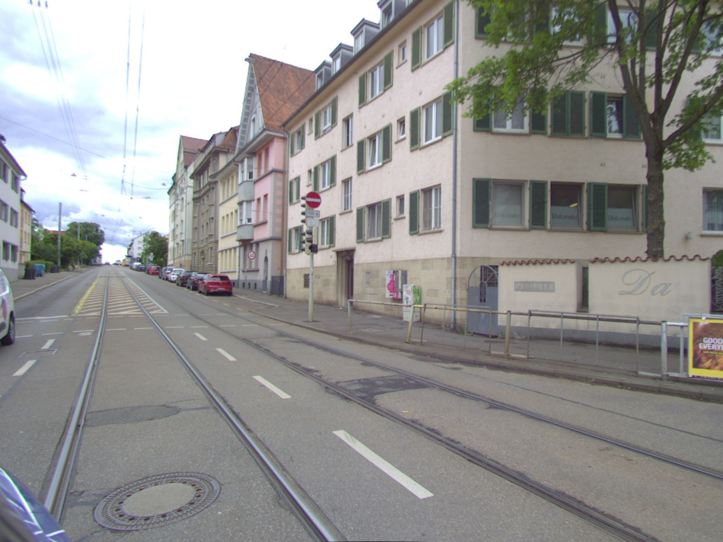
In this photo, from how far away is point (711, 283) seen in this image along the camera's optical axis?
344 inches

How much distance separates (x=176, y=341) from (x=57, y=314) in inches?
446

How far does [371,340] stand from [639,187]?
1023cm

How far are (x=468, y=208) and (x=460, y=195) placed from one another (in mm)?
478

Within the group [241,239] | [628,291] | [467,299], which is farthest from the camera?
[241,239]

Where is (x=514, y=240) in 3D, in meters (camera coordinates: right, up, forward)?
(4.77, 0.95, 13.95)

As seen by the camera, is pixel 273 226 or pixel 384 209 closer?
pixel 384 209

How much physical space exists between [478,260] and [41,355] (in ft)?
37.2

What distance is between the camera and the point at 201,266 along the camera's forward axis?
56775 millimetres

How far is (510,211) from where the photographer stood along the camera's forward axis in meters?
14.1

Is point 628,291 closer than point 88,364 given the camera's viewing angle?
No

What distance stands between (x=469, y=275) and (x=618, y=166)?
602cm

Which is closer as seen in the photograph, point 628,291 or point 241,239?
point 628,291

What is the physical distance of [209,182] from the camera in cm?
5254

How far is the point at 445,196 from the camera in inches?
573

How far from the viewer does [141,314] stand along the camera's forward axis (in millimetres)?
19312

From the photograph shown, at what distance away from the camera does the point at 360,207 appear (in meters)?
19.7

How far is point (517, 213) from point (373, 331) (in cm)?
579

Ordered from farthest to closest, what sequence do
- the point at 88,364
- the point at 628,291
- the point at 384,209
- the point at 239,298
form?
the point at 239,298 > the point at 384,209 > the point at 628,291 > the point at 88,364

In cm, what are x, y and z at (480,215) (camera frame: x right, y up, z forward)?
(371, 168, 1390)

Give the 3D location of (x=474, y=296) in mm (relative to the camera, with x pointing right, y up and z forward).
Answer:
(3418, -755, 13531)

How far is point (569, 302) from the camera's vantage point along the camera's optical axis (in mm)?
10856

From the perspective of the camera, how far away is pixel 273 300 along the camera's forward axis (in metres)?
29.5
